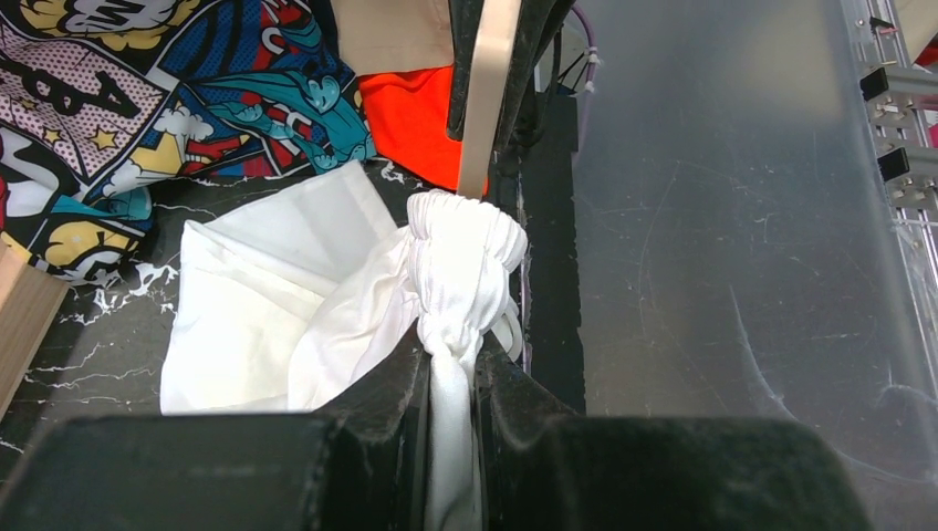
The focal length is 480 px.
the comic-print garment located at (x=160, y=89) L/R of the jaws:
left
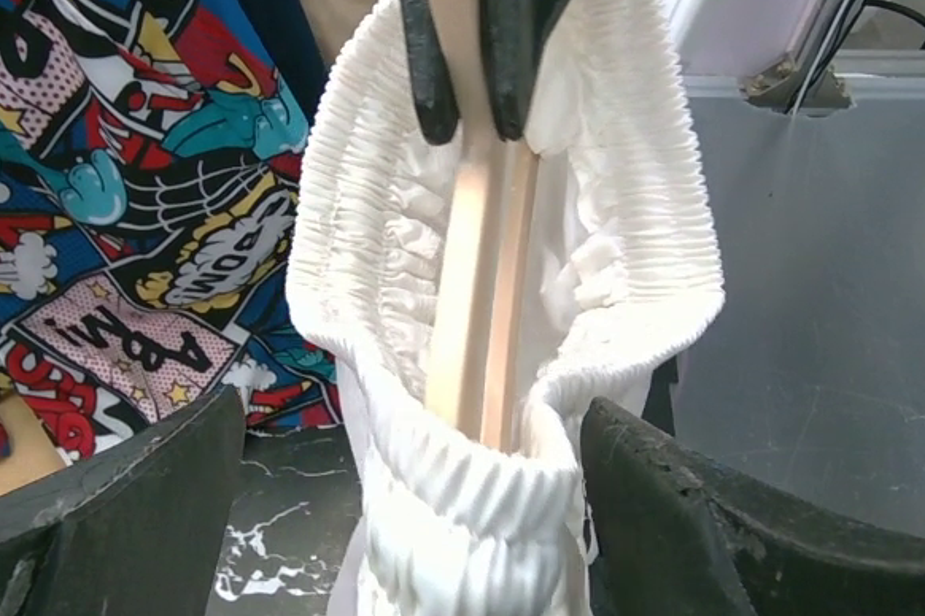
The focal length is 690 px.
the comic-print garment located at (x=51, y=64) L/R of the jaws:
left
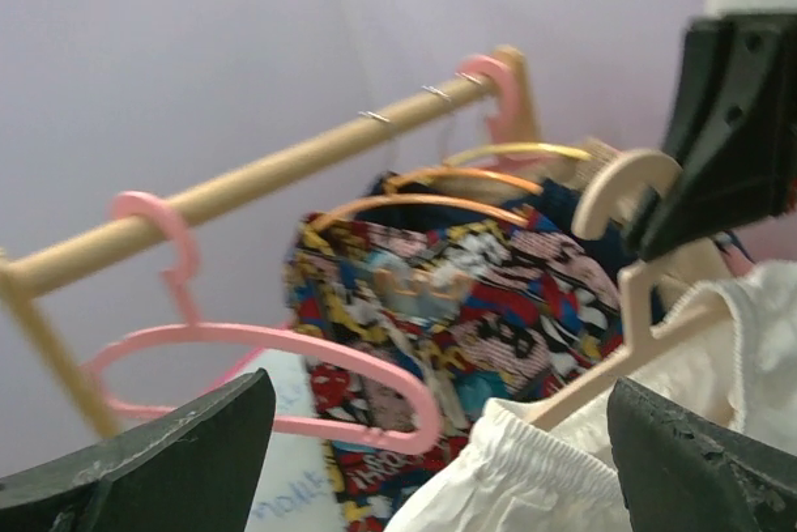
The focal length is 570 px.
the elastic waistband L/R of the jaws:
right
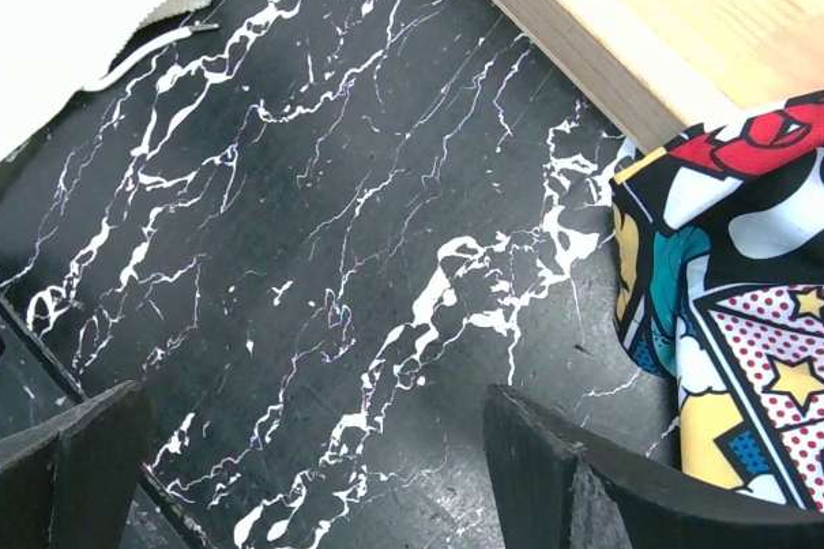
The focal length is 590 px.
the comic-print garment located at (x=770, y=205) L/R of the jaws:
right
